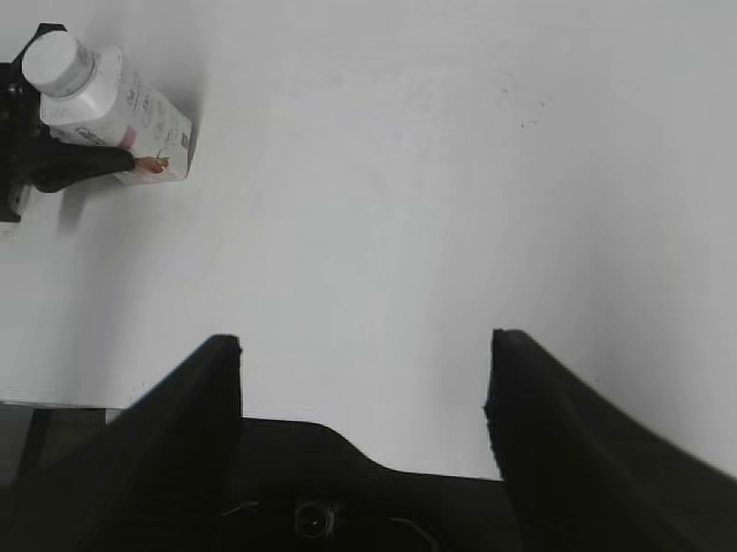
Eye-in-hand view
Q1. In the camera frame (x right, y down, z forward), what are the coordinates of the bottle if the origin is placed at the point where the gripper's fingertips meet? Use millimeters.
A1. (-171, -121, 238)

